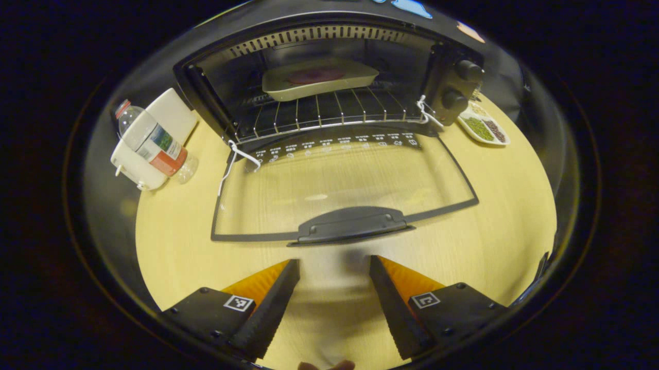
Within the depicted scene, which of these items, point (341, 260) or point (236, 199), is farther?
point (236, 199)

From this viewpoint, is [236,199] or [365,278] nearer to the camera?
[365,278]

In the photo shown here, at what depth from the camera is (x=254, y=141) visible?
0.730ft

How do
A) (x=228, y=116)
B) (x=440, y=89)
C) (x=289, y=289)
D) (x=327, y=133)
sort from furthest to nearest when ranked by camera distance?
(x=327, y=133) → (x=228, y=116) → (x=440, y=89) → (x=289, y=289)

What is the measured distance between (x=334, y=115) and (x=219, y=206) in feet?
0.741

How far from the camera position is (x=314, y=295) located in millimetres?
142

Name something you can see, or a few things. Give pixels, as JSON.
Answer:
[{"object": "wooden table", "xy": [494, 205]}, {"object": "wire rack", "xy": [329, 110]}, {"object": "electric oven", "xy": [453, 77]}, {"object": "white appliance", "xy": [172, 116]}]

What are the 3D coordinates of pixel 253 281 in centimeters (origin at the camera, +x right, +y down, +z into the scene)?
(-5.7, 7.8, 9.4)

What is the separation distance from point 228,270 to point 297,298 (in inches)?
3.90

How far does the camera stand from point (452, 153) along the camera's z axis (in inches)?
8.06

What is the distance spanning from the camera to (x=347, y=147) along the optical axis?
0.226m

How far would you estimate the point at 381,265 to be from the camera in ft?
0.395

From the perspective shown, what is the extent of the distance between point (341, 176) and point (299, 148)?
0.270 ft

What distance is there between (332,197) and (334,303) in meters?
0.141

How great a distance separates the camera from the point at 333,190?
0.649 ft

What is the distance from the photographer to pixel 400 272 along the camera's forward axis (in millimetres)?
105

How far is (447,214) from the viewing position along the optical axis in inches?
6.62

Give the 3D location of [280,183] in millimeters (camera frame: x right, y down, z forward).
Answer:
(-64, -9, 209)
